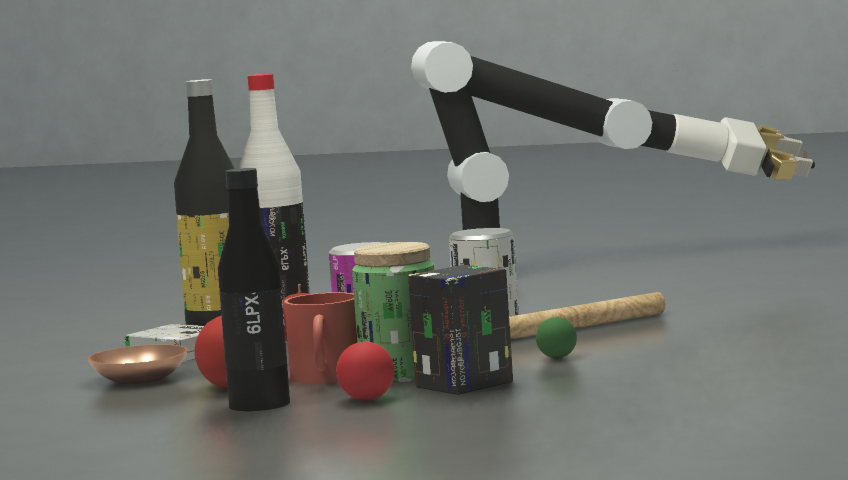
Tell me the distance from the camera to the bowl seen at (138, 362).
2.17 m.
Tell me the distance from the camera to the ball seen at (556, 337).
2.16 m.
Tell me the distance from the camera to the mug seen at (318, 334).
2.10 m.
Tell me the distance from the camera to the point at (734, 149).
2.79 m.
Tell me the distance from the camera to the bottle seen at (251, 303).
2.01 m.
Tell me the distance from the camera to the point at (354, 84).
4.79 m.
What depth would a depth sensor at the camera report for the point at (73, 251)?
3.35 m.
